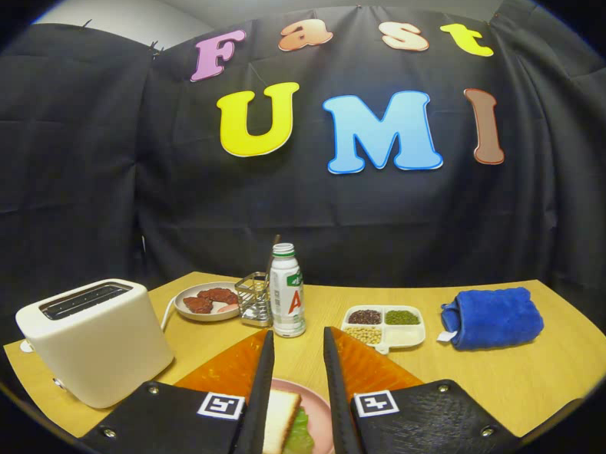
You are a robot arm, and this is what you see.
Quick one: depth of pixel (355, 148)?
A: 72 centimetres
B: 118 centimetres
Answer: A: 72 centimetres
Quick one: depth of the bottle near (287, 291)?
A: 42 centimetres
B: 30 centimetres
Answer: A: 42 centimetres
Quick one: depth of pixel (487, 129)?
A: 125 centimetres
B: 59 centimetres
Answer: B: 59 centimetres
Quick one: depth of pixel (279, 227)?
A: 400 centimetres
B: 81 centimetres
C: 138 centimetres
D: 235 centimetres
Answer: B: 81 centimetres
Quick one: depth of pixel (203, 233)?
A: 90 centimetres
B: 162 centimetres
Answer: A: 90 centimetres
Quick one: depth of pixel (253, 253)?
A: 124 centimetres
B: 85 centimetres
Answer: B: 85 centimetres
